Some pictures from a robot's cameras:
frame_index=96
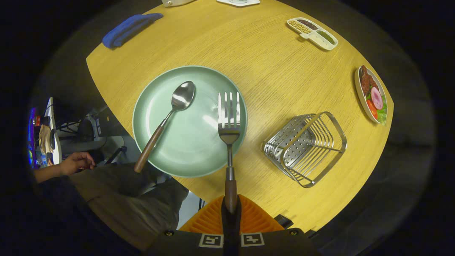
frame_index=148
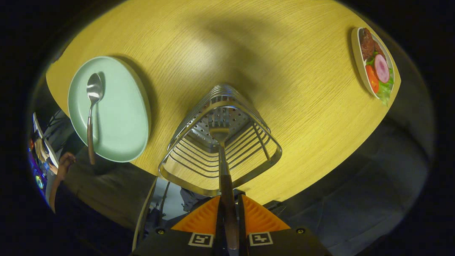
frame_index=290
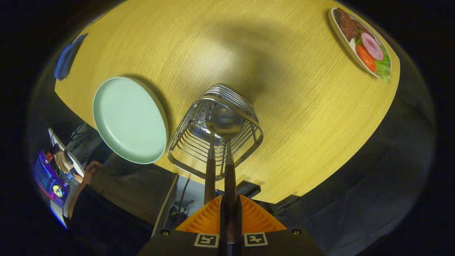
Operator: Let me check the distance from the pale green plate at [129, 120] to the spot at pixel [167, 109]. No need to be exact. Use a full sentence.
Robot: The actual distance between the pale green plate at [129, 120] and the spot at pixel [167, 109] is close to 10 cm.
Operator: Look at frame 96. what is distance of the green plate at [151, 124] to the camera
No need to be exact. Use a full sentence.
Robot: The range from the camera to the green plate at [151, 124] is 23 cm.
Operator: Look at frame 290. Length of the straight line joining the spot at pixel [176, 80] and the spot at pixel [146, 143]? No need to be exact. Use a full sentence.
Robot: distance from the spot at pixel [176, 80] to the spot at pixel [146, 143] is roughly 16 cm
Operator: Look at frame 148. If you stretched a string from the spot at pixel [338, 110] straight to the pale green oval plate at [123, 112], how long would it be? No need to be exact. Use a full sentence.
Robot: The 3D distance between the spot at pixel [338, 110] and the pale green oval plate at [123, 112] comes to 36 cm.
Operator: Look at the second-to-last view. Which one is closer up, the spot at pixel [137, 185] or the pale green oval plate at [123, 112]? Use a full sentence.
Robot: Looking at the spot at pixel [137, 185] and the pale green oval plate at [123, 112], what sits nearer the lens is the pale green oval plate at [123, 112].
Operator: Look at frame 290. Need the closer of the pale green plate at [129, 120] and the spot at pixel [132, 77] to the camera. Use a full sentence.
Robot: Of the spot at pixel [132, 77] and the pale green plate at [129, 120], the one nearer the lens is the spot at pixel [132, 77].
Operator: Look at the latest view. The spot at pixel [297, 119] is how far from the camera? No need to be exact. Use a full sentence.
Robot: The range from the camera to the spot at pixel [297, 119] is 21 cm.
